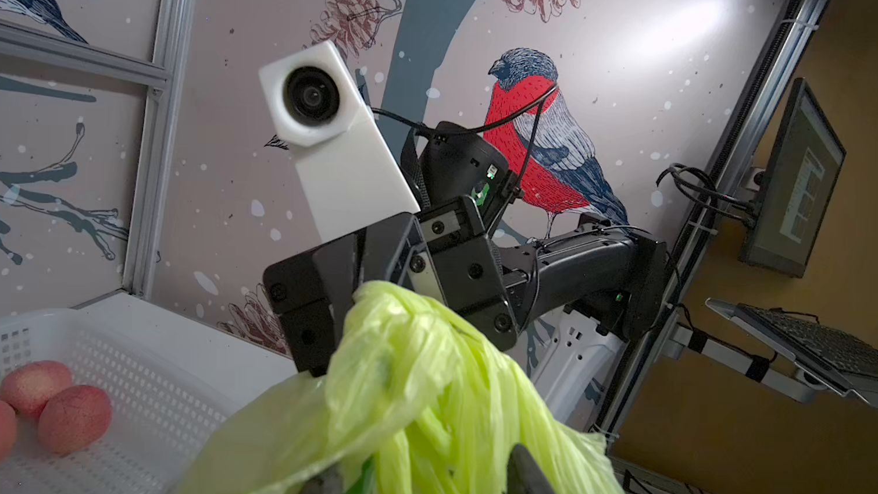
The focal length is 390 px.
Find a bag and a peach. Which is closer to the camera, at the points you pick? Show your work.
Bag: at (422, 407), depth ≈ 9.0 cm
Peach: at (34, 383), depth ≈ 46.6 cm
Compare the depths: 9.0 < 46.6
Closer to the camera: bag
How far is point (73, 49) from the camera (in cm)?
56.5
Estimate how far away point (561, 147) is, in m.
0.71
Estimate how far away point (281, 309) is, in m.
0.17
